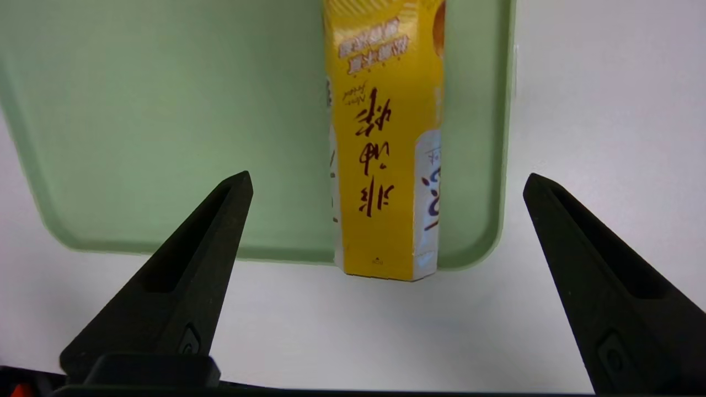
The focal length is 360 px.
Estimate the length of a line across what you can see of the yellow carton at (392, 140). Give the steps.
Real size ≈ 5.5 cm
Edges: (330, 140), (440, 140)
Apparent size = 440 - 330 = 110 px
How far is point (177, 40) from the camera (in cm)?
25.0
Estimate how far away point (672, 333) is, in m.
0.064
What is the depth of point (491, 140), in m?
0.222
